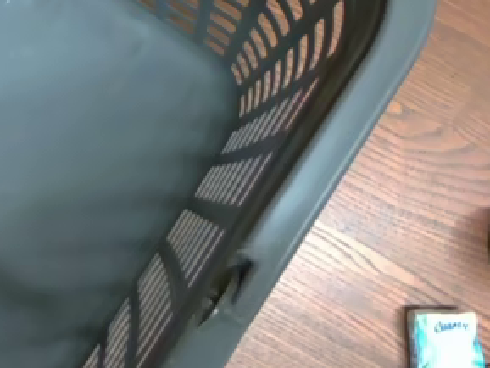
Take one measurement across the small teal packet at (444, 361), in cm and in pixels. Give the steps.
Actual size ≈ 5.2 cm
Endpoints: (412, 364), (481, 359)
Size in pixels = √((481 − 412)² + (364 − 359)²) = 69 px
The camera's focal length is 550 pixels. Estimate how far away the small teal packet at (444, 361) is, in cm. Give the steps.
Distance = focal length × actual size ÷ size in pixels = 550 × 5.2 ÷ 69 = 41.4 cm
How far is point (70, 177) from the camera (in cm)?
41.6
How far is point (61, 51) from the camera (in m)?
0.431
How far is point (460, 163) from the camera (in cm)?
47.6
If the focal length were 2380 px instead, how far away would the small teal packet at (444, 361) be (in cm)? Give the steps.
Distance = focal length × actual size ÷ size in pixels = 2380 × 5.2 ÷ 69 = 179.4 cm
